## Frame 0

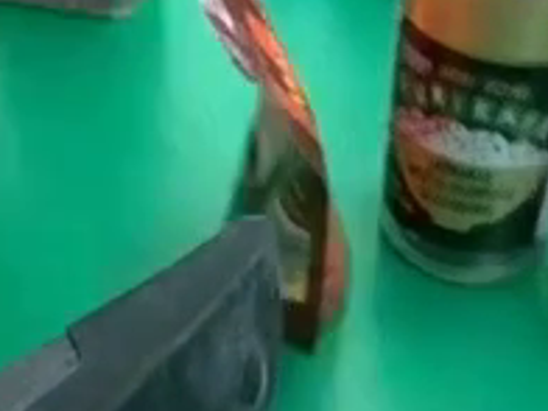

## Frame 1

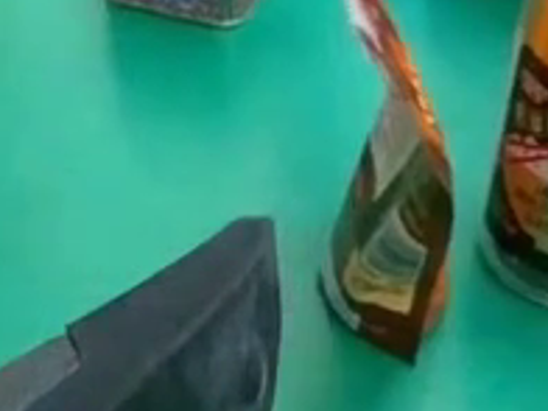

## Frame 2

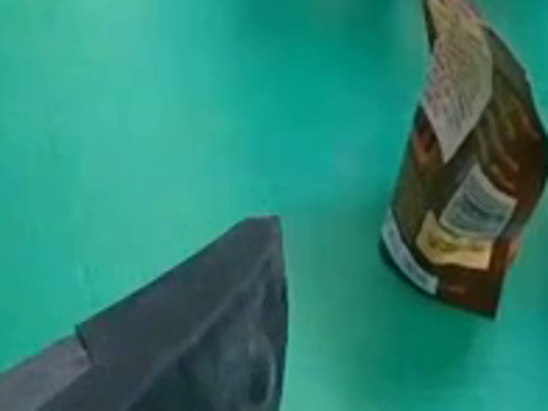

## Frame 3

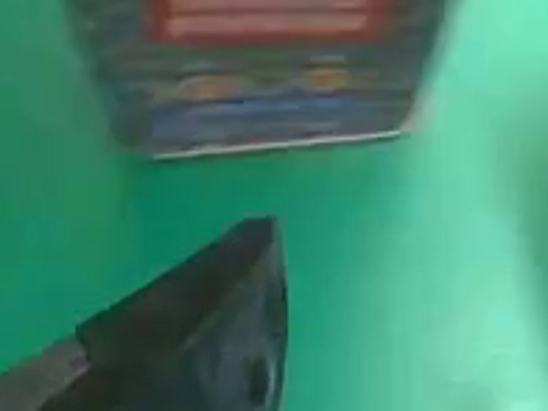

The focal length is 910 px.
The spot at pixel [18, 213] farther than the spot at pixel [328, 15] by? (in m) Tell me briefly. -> Roughly 0.044 metres farther from the camera.
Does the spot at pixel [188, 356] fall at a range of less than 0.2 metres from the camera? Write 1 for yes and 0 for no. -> 1
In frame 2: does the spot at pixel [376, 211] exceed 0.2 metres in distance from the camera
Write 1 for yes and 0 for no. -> 1
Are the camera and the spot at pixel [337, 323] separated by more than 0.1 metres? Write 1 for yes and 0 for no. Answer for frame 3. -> 1
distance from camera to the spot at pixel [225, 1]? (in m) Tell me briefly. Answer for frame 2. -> The camera is 0.407 metres from the spot at pixel [225, 1].
